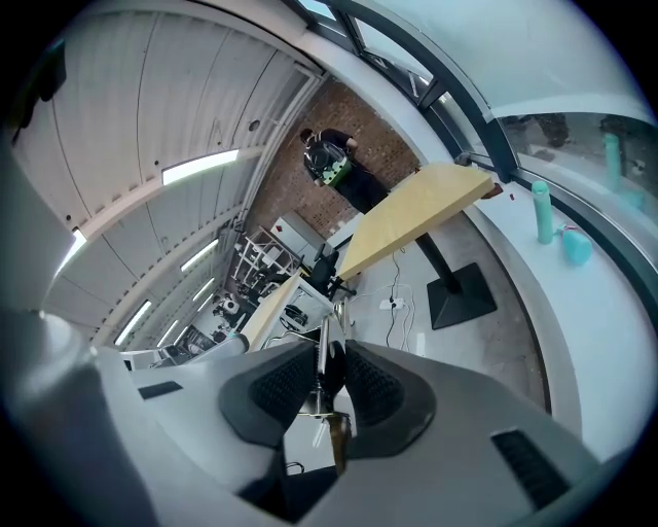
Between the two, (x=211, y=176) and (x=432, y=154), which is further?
(x=211, y=176)

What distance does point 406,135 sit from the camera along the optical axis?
1360 mm

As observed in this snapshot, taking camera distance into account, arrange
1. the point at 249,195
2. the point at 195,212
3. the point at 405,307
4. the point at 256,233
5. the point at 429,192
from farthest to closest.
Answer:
the point at 256,233 > the point at 249,195 > the point at 195,212 > the point at 405,307 > the point at 429,192

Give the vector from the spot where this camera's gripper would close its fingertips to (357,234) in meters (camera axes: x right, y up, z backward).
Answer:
(0.165, 0.222, -0.776)

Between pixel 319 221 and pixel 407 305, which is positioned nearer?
pixel 407 305

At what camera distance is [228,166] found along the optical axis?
95.25 inches

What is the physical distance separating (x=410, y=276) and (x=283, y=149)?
3364mm

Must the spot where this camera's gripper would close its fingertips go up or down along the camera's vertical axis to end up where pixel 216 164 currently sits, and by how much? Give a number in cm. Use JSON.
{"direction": "up", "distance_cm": 144.4}

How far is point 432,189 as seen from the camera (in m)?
0.489

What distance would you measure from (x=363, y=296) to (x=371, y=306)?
8.86 inches

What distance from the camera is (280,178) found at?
3217 mm

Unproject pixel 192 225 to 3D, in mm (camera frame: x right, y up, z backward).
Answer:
(-2996, 823, -2719)

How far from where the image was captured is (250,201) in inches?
140.61

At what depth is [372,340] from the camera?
46.43 inches

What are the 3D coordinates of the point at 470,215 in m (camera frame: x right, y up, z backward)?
(1.173, 0.401, -1.014)

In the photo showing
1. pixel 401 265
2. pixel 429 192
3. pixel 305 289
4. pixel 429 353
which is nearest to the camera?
pixel 429 192

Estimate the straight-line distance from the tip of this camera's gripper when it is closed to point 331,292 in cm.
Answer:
202.2

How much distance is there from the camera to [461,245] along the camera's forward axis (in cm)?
106.2

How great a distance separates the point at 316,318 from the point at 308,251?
5.685 feet

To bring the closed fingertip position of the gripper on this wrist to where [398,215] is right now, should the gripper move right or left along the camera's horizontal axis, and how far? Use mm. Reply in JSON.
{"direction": "right", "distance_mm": 285}

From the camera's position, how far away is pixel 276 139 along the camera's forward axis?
2.370 metres

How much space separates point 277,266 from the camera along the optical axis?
4.311m

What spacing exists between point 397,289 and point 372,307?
294mm

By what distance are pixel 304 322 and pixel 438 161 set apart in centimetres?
274.8

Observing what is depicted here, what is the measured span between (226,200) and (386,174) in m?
3.644

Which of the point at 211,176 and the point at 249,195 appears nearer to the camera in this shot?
the point at 211,176

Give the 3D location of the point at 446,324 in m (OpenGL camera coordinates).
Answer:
(0.708, -0.371, -0.783)
